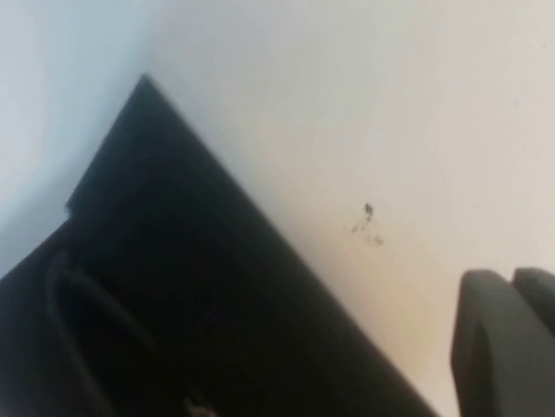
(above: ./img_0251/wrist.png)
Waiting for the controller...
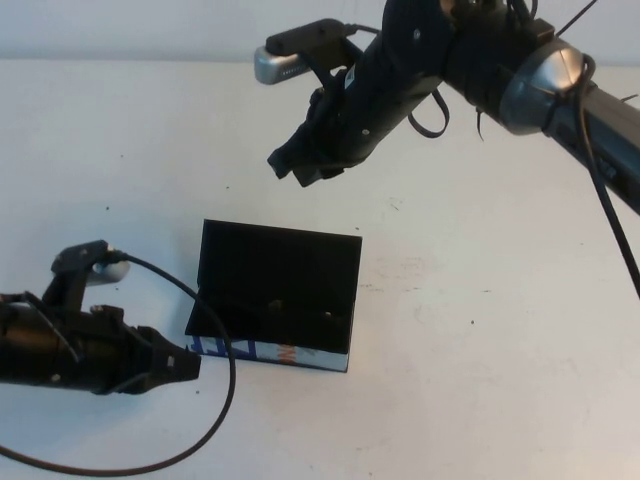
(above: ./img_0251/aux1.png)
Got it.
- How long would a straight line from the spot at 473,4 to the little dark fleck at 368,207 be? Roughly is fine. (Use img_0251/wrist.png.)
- approx. 9 cm
